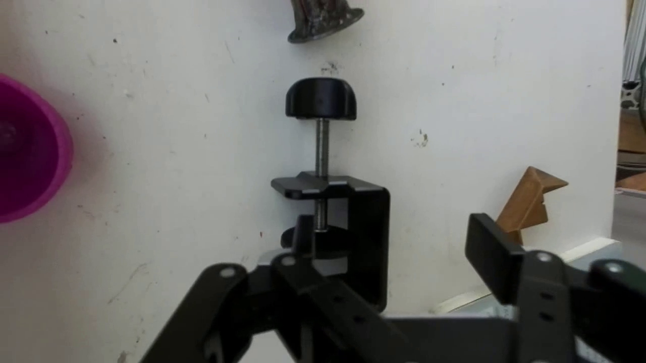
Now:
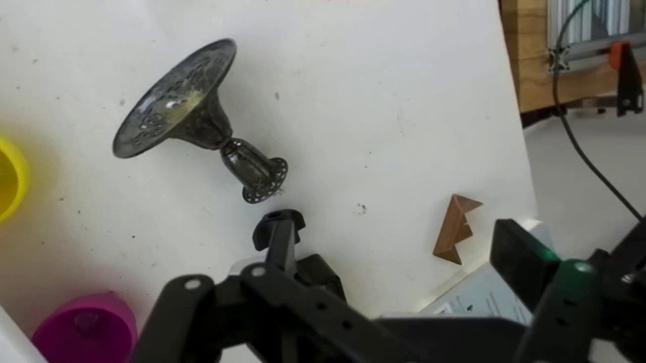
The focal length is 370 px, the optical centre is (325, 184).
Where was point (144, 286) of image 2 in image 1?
[103, 123]
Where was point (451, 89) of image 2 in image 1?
[562, 32]
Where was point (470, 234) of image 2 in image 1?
[545, 219]
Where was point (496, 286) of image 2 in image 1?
hidden
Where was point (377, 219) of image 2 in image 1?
[437, 161]
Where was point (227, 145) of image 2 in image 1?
out of view
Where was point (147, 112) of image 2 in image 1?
out of view
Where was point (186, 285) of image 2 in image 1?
on the gripper
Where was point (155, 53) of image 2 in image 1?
out of view
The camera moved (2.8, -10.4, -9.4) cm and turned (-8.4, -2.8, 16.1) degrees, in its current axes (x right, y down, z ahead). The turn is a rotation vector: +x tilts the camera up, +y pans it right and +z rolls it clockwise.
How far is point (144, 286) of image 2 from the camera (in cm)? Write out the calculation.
Match in image 1: (103, 123)
Lens distortion: small
With the camera's turn undone = (103, 123) rotated by (8.4, 2.8, -16.1) degrees = (107, 131)
Disparity in y = 131 - 286 = -155 px
Pixels from centre = 131 - 184 = -53 px
Depth = (focal length * move down - pixels from centre * move ahead) / disparity = (370 * (-10.4) - (-53) * (-9.4)) / (-155) = (-3848 - 498.2) / (-155) = -4346.2 / (-155) = 28.0 cm
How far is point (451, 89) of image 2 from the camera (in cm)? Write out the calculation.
Match in image 1: (562, 32)
Lens distortion: small
With the camera's turn undone = (562, 32) rotated by (8.4, 2.8, -16.1) degrees = (545, -114)
Disparity in y = -114 - 89 = -203 px
Pixels from centre = -114 - 184 = -298 px
Depth = (focal length * move down - pixels from centre * move ahead) / disparity = (370 * (-10.4) - (-298) * (-9.4)) / (-203) = (-3848 - 2801.2) / (-203) = -6649.2 / (-203) = 32.8 cm
